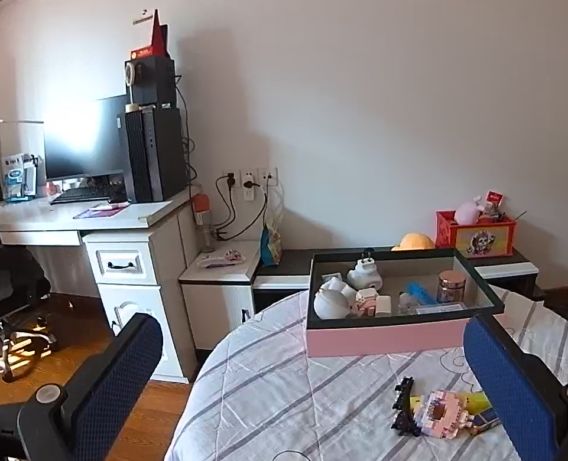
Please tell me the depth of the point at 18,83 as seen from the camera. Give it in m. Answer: about 1.68m
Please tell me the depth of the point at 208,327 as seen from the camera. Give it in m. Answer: about 1.50m
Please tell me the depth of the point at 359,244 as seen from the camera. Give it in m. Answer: about 1.70m
